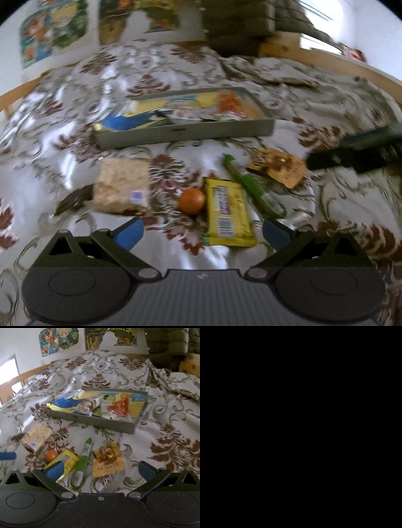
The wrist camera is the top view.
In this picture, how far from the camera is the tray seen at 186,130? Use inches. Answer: 12.9 inches
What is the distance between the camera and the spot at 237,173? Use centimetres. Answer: 27.5 centimetres
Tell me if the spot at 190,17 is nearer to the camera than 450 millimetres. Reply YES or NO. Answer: NO
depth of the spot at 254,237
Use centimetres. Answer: 19.5 centimetres
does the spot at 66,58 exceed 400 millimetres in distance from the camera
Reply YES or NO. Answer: YES
